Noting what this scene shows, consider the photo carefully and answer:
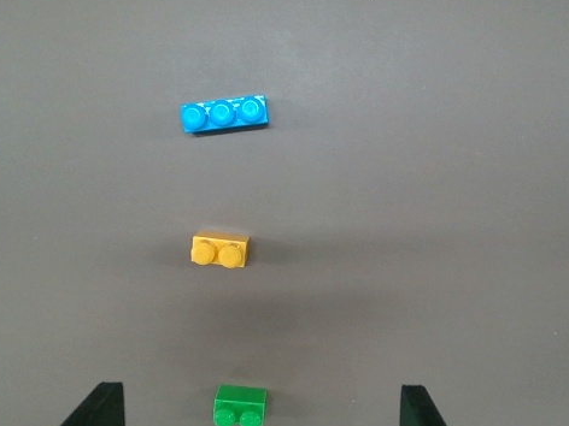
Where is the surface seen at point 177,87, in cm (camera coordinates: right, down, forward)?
(-12.6, -14.9, 55.5)

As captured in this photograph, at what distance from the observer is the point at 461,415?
614mm

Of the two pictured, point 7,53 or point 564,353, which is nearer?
point 7,53

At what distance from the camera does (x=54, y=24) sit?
54.4 centimetres

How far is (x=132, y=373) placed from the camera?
60.8 centimetres

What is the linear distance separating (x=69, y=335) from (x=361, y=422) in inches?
15.70

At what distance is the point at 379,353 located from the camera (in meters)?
0.601

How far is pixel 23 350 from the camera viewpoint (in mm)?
605

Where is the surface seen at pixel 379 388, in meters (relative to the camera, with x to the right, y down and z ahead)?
(0.125, 0.231, 0.608)

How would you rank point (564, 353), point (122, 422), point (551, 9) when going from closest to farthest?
1. point (122, 422)
2. point (551, 9)
3. point (564, 353)

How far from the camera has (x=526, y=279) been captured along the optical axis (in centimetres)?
58.6

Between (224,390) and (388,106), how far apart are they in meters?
0.410

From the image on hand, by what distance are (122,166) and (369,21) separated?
0.340 metres

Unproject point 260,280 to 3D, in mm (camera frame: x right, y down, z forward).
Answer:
(-29, 86, 589)

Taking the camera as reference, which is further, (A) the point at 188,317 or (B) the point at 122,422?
(A) the point at 188,317

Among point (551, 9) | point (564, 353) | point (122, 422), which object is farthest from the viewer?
point (564, 353)

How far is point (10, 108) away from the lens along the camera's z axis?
0.559 meters

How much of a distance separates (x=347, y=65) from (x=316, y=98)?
0.052 meters

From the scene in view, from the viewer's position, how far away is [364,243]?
1.906 ft

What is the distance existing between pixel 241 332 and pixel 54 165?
309 millimetres

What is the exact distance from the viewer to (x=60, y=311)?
1.958 ft

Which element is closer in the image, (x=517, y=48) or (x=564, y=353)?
(x=517, y=48)

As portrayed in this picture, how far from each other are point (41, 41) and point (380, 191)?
17.20 inches
